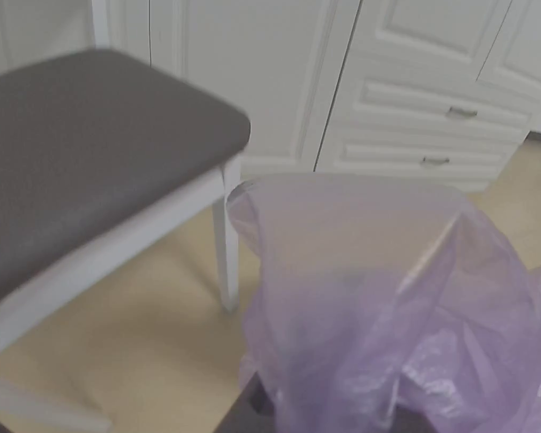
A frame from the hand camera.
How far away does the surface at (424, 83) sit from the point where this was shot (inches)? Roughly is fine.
Close to 21 in.
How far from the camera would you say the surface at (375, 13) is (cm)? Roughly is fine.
Estimated at 42 cm.
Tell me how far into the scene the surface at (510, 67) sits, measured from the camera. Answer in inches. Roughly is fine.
It's roughly 20 in from the lens.
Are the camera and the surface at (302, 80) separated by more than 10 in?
yes
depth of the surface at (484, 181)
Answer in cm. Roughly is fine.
Maybe 88 cm.
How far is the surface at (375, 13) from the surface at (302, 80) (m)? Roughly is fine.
~0.21 m
